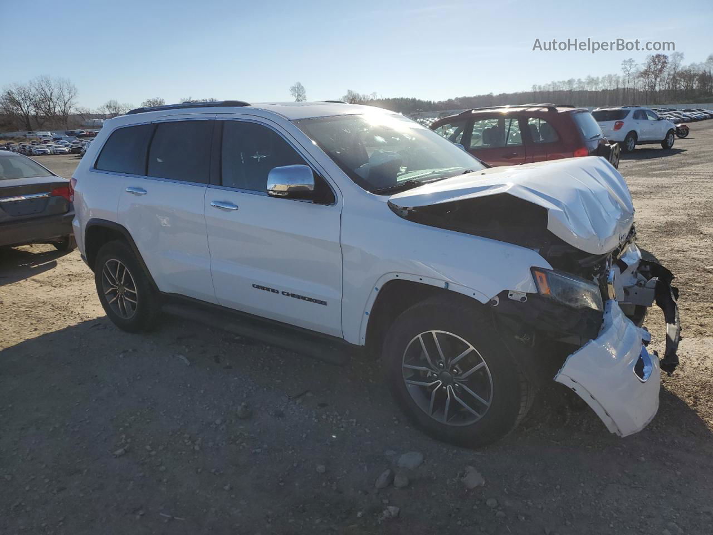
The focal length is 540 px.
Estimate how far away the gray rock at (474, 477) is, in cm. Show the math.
Edges: (460, 479), (484, 479)
Real size ≈ 12.4 cm
Size in pixels = 484 − 460 = 24 px
Distance from the camera = focal length × real size ÷ size in pixels = 540 × 12.4 ÷ 24 = 279.0 cm
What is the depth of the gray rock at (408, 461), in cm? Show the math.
Edges: (396, 461), (423, 461)
Real size ≈ 14.8 cm
Size in pixels = 423 − 396 = 27 px
Distance from the camera = focal length × real size ÷ size in pixels = 540 × 14.8 ÷ 27 = 296.0 cm
